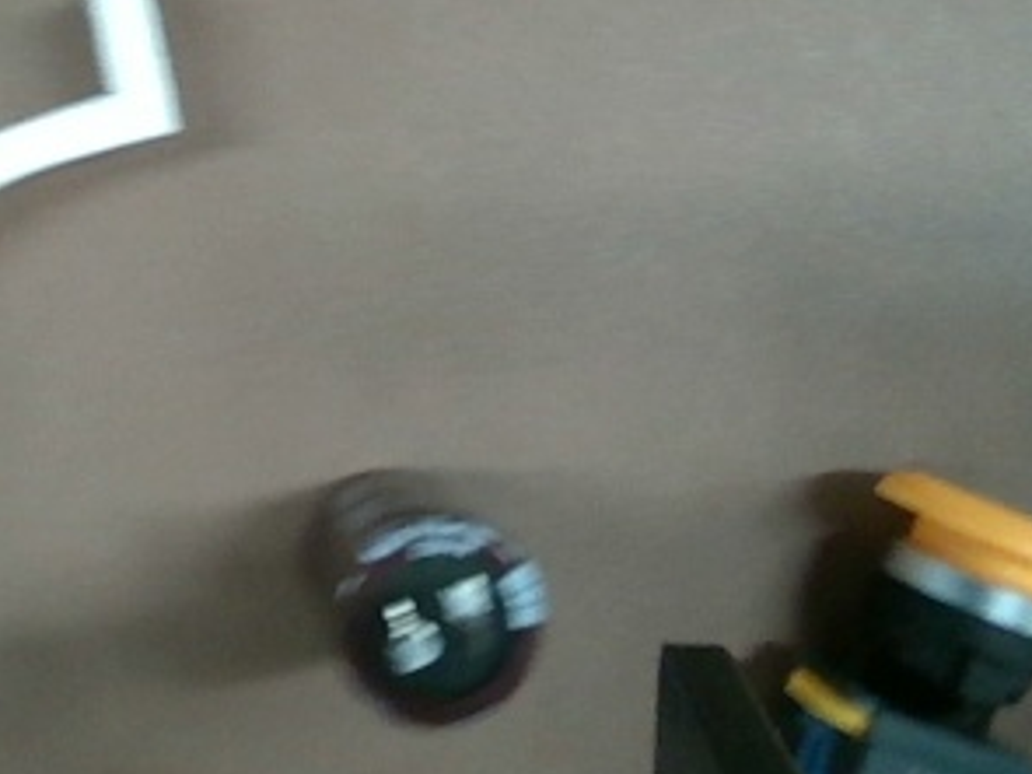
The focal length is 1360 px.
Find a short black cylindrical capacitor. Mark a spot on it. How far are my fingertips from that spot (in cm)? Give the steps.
Where the fingertips would meet: at (258, 721), depth ≈ 16.4 cm
Short black cylindrical capacitor: at (439, 597), depth ≈ 18.8 cm
Forward = object depth - fingertip depth = 18.8 - 16.4 = 2.4 cm
Right of the fingertips ≈ 2.4 cm
Down from the fingertips ≈ -0.8 cm
Distance = √(forward² + right² + down²) = √(2.4² + 2.4² + (-0.8)²) = 3.5 cm
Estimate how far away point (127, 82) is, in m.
0.21
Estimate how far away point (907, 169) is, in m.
0.25
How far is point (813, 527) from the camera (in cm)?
24.3
